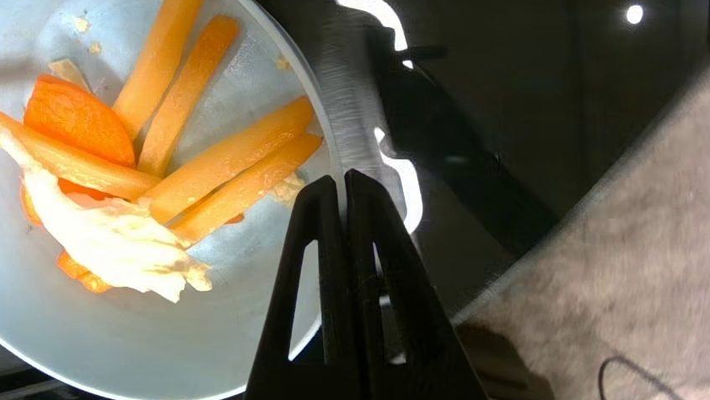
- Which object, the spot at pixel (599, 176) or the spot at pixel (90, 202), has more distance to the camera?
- the spot at pixel (599, 176)
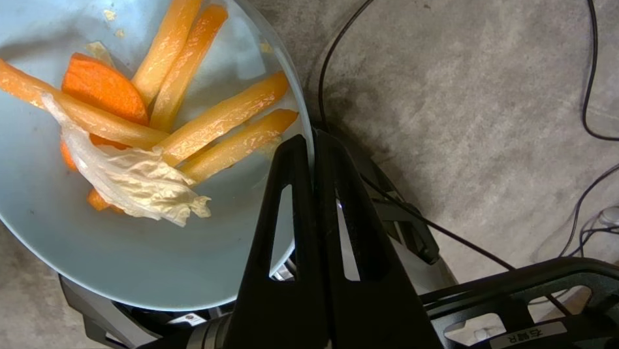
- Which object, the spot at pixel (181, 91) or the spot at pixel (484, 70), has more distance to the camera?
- the spot at pixel (484, 70)
